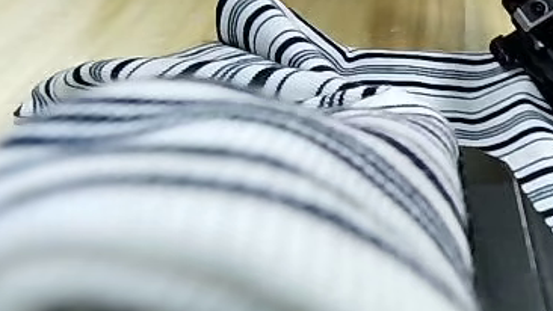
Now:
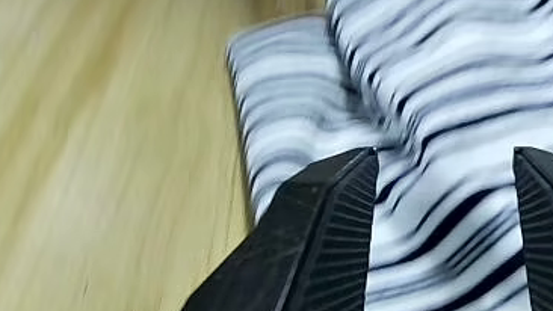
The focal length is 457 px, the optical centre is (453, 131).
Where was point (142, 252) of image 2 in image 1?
hidden
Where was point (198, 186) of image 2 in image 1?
hidden
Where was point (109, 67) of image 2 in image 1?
hidden
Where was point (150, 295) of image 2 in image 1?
hidden
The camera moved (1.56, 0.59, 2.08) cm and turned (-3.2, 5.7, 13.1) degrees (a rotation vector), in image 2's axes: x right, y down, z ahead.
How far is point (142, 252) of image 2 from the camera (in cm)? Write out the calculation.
Match in image 1: hidden, so can't triangulate
Depth by eye ≈ 14.2 cm
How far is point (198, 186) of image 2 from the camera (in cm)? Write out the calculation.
Match in image 1: hidden, so can't triangulate
Depth by eye ≈ 15.7 cm
